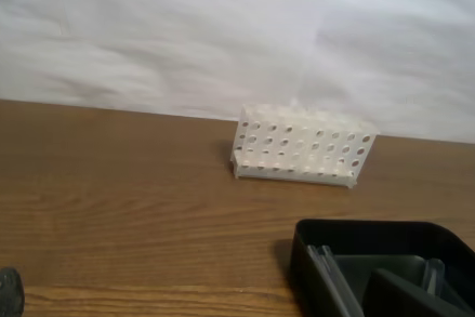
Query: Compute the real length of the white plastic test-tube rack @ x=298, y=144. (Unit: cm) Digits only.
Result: 19.2
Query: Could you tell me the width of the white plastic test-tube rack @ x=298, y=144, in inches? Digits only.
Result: 4.1
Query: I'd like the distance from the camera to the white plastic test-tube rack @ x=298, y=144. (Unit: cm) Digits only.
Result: 48.7
